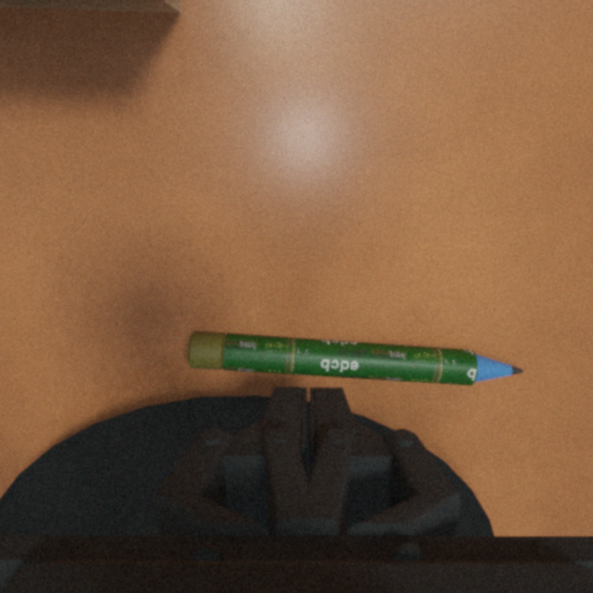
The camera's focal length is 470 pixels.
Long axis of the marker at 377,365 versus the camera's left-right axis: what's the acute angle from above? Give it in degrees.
around 5°
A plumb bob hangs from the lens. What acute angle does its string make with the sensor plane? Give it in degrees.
around 66°
